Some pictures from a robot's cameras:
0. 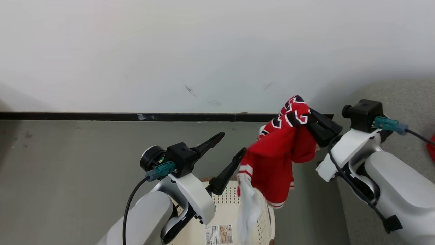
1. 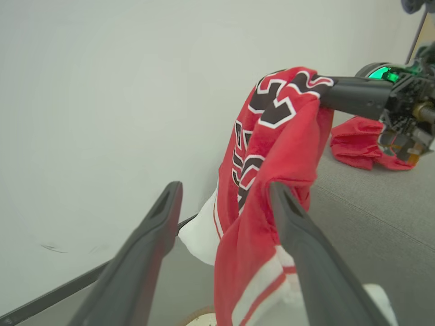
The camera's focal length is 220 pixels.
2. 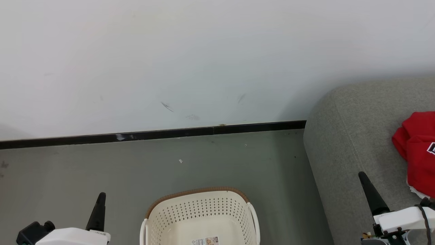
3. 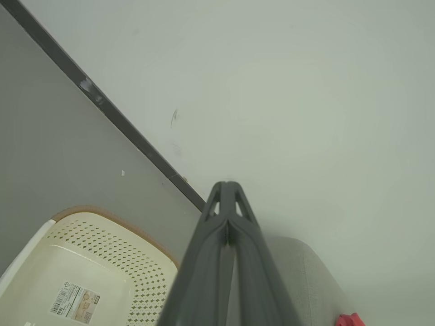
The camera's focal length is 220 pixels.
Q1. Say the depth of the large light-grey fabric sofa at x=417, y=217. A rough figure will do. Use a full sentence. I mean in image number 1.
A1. From the look of it, the large light-grey fabric sofa at x=417, y=217 is 35 centimetres from the camera.

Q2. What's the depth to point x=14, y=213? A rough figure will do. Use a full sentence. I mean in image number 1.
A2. The camera is separated from point x=14, y=213 by 42 centimetres.

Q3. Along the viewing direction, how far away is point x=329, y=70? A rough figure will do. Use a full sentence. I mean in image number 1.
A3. The camera is separated from point x=329, y=70 by 87 centimetres.

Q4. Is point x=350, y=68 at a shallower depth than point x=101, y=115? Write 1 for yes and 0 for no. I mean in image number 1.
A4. 0

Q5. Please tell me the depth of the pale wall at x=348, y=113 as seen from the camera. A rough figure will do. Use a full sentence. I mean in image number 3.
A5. The distance between the lens and the pale wall at x=348, y=113 is 50 centimetres.

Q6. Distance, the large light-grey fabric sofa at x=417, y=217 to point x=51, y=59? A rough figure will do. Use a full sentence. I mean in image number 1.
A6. The distance from the large light-grey fabric sofa at x=417, y=217 to point x=51, y=59 is 65 centimetres.

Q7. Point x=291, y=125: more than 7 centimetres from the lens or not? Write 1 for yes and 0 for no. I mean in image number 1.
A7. 1

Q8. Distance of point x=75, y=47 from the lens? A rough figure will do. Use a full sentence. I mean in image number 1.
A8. Point x=75, y=47 sits 36 centimetres from the camera.

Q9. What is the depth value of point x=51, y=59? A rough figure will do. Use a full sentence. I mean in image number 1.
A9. The distance from the camera to point x=51, y=59 is 35 centimetres.

